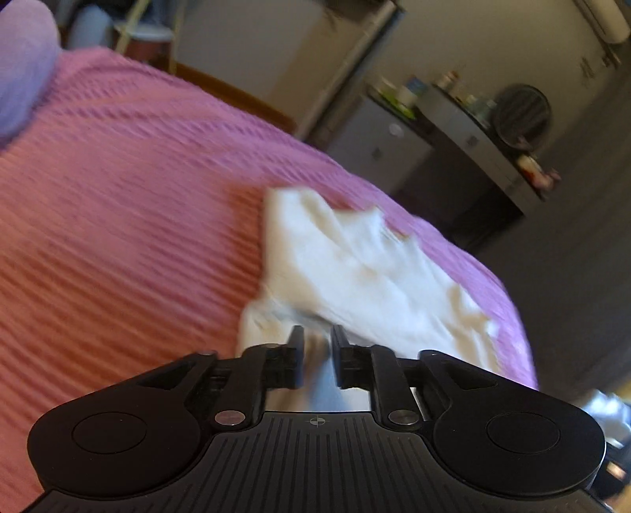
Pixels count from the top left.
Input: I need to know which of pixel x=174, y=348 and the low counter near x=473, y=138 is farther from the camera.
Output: low counter near x=473, y=138
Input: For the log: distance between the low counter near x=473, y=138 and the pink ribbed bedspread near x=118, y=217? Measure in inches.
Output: 55.2
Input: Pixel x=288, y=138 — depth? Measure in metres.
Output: 0.467
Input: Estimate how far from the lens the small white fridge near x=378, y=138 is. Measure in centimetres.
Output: 121.9
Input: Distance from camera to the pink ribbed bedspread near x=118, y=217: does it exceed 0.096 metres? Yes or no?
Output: Yes.
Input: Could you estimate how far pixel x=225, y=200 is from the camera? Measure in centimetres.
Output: 30.0
